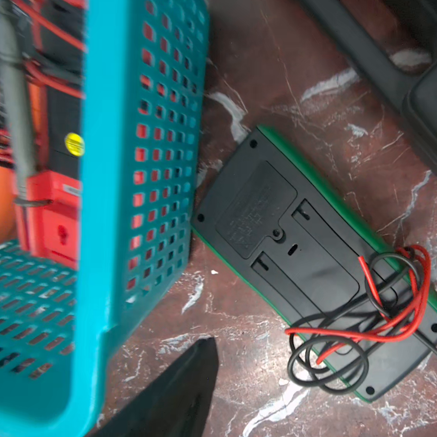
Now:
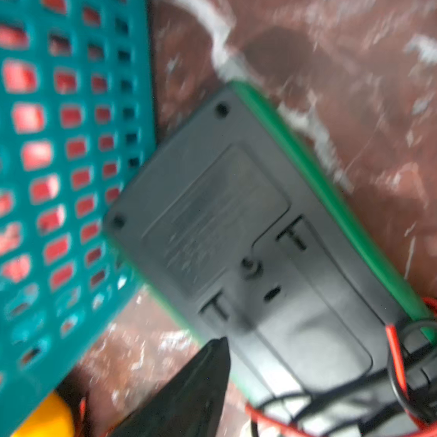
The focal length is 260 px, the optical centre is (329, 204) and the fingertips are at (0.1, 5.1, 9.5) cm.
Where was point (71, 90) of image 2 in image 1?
[158, 141]
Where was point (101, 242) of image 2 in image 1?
[164, 239]
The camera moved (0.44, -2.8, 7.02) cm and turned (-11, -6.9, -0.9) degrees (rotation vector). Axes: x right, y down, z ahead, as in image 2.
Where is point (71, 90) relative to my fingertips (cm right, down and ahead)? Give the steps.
Match in image 1: (158, 141)
Lens distortion: small
With the camera's turn undone = (158, 141) rotated by (11, 6.9, 0.9) degrees = (192, 89)
Parallax in x = 192 - 71 = 121 px
Pixels from centre = 192 - 329 = -137 px
Depth = (focal length · move right - pixels from centre · move ahead) / parallax = (260 · 0.44 - (-137) · 7.02) / 121 = (114.4 - (-961.74)) / 121 = 1076.14 / 121 = 8.9 cm
Right of the camera ≈ -8.9 cm
Down from the camera ≈ -3.6 cm
Offset = (right, down, depth) - fingertips = (-8.9, -3.6, 8.9) - (0.1, 5.1, 9.5) = (-9.0, -8.7, -0.6) cm
Between the fingers? no
